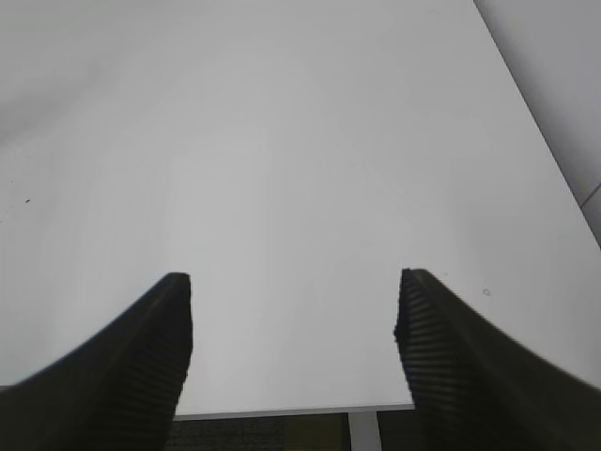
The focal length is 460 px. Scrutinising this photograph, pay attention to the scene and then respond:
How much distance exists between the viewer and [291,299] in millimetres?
381

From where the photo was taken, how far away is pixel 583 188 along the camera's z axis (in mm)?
494

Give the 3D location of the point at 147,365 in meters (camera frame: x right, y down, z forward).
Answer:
(-0.029, 0.030, 0.088)

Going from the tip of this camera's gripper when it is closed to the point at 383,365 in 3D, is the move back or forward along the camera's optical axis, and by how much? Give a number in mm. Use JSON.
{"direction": "forward", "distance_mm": 233}

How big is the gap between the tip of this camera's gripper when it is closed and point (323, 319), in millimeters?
260

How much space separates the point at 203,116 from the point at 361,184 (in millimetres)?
188

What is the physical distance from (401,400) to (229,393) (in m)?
0.12

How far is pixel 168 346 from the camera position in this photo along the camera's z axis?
0.10m

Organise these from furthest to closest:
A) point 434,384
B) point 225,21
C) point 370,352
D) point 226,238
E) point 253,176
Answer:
point 225,21 → point 253,176 → point 226,238 → point 370,352 → point 434,384

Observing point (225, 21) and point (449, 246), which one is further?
point (225, 21)

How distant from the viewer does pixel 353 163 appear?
475mm

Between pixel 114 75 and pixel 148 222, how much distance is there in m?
0.21

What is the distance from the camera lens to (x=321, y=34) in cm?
60.7

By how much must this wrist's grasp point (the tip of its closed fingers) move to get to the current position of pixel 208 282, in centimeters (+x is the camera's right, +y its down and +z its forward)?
(-7.7, 3.6, 26.4)

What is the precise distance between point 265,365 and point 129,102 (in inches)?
12.74

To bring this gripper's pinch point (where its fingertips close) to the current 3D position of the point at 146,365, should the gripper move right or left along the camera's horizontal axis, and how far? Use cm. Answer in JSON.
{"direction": "left", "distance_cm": 2.8}

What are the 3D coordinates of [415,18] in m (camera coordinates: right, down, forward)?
(0.157, -0.264, 0.645)

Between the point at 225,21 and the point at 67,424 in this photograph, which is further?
the point at 225,21

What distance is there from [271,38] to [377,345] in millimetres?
411

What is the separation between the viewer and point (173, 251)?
1.312 feet

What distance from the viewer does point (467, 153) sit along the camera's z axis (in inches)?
19.42

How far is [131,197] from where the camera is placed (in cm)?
43.0

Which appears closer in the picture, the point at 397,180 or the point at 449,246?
the point at 449,246

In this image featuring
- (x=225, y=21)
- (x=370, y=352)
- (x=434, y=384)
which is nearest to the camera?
(x=434, y=384)

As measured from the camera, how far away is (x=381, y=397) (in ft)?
1.11

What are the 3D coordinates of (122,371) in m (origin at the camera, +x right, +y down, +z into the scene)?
(-0.030, 0.027, 0.076)

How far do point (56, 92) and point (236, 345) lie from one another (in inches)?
13.78
